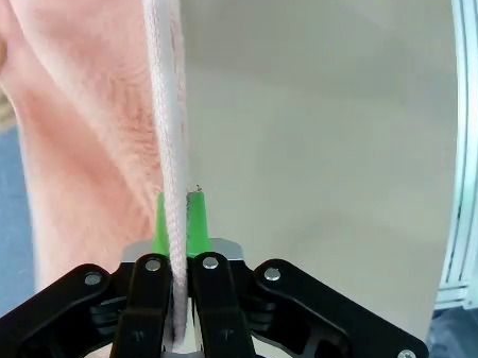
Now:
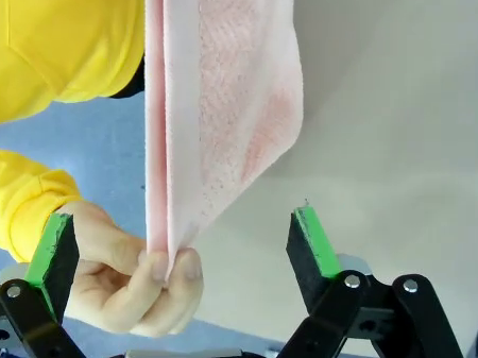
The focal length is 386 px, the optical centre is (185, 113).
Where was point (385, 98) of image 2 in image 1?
[295, 124]
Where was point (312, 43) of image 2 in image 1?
[210, 67]
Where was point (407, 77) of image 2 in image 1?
[319, 99]
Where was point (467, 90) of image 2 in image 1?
[388, 109]
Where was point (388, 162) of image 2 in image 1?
[303, 194]
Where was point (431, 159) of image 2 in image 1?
[352, 187]
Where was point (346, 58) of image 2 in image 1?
[249, 83]
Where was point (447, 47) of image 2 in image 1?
[363, 64]
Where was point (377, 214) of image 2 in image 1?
[295, 251]
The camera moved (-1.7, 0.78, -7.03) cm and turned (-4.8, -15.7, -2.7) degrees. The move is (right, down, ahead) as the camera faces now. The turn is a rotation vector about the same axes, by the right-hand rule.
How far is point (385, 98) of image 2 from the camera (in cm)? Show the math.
Same point in image 1: (295, 124)
Lens distortion: too large to triangulate
Estimated depth ≈ 48.6 cm
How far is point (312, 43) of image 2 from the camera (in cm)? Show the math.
Same point in image 1: (210, 67)
Lens distortion: too large to triangulate
Estimated depth ≈ 52.6 cm
